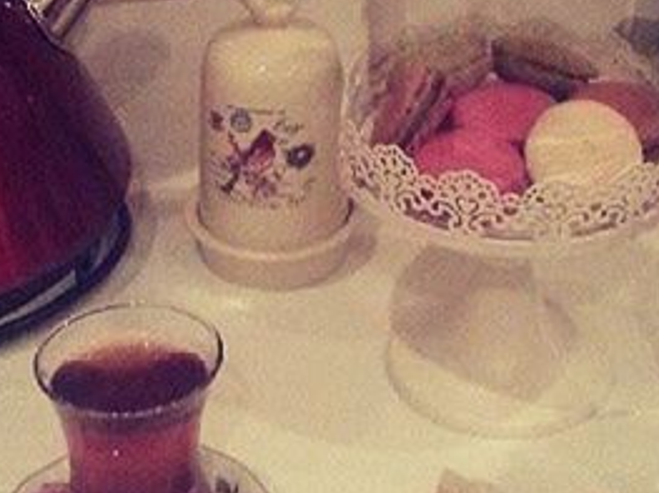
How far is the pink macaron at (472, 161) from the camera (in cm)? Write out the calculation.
Endpoints: (413, 153), (528, 181)
True size: about 5.6 cm
Apparent size = sqrt((528 - 413)^2 + (181 - 153)^2) = 118 px
Focal length: about 1660 px
Depth = focal length * true size / apparent size = 1660 * 5.6 / 118 = 78.8 cm
